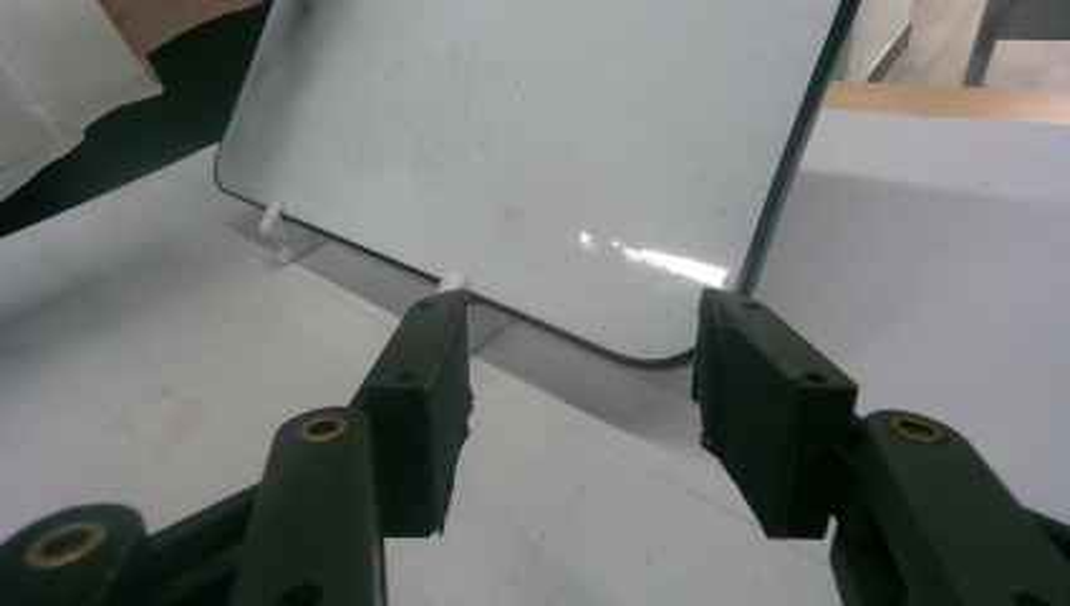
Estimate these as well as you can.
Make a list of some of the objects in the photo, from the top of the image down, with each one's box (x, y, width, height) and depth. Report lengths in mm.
- small whiteboard: [217, 0, 638, 366], 213 mm
- white plastic stand: [260, 199, 68, 66], 351 mm
- white plastic stand: [437, 273, 78, 83], 250 mm

